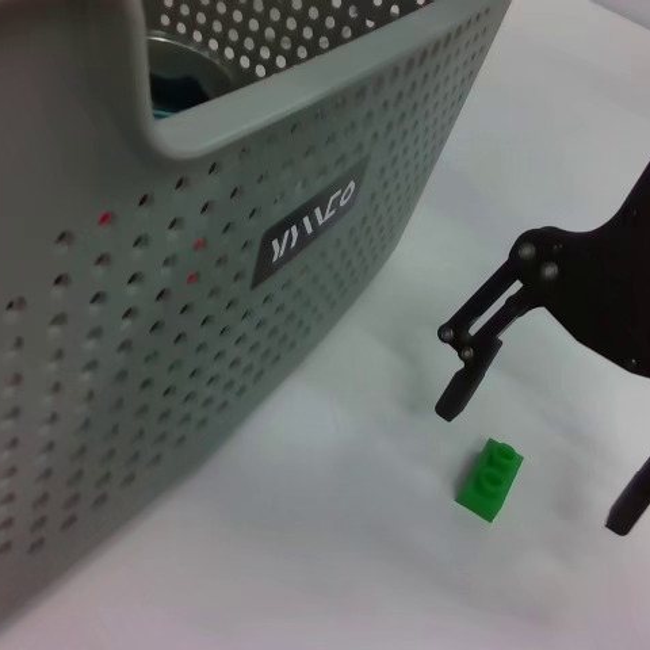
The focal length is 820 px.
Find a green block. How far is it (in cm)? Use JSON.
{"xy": [490, 478], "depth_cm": 30.9}
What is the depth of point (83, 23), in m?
0.113
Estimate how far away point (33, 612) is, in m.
0.239
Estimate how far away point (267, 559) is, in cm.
27.1
